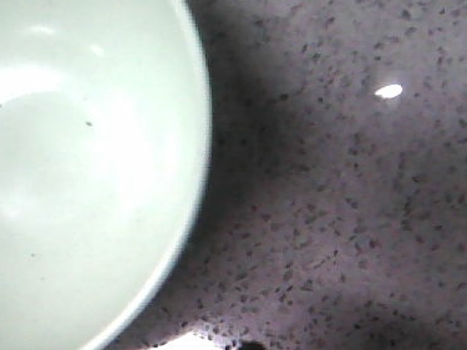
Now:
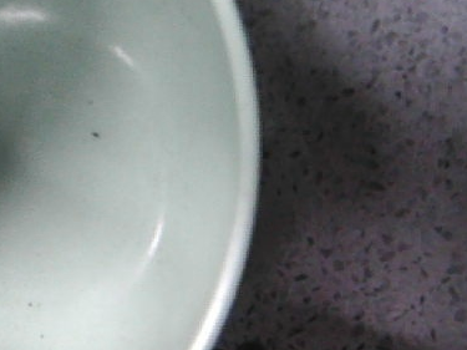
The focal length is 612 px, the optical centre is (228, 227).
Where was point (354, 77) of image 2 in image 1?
[288, 86]
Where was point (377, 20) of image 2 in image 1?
[306, 44]
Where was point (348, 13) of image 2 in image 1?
[284, 38]
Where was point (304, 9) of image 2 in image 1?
[252, 34]
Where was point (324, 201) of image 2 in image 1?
[264, 178]
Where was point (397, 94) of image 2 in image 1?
[320, 99]
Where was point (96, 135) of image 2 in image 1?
[89, 124]
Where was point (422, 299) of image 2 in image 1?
[336, 252]
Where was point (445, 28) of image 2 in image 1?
[354, 52]
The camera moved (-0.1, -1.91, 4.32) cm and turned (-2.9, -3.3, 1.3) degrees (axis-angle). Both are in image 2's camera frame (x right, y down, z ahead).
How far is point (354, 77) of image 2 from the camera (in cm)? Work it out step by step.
Same point in image 1: (288, 86)
Lens distortion: small
With the camera's turn undone = (288, 86) rotated by (2.9, 3.3, -1.3) degrees = (321, 50)
Disparity in x = 321 - 354 = -33 px
Pixels from centre = 321 - 228 = 93 px
Depth = (focal length * move right - pixels from centre * move ahead) / disparity = (612 * (-0.1) - 93 * 4.32) / (-33) = (-61.2 - 401.76) / (-33) = -462.96 / (-33) = 14.0 cm
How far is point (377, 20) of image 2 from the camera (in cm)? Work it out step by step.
Same point in image 1: (306, 44)
Lens distortion: small
With the camera's turn undone = (306, 44) rotated by (2.9, 3.3, -1.3) degrees = (339, 6)
Disparity in x = 339 - 377 = -38 px
Pixels from centre = 339 - 228 = 111 px
Depth = (focal length * move right - pixels from centre * move ahead) / disparity = (612 * (-0.1) - 111 * 4.32) / (-38) = (-61.2 - 479.52) / (-38) = -540.72 / (-38) = 14.2 cm
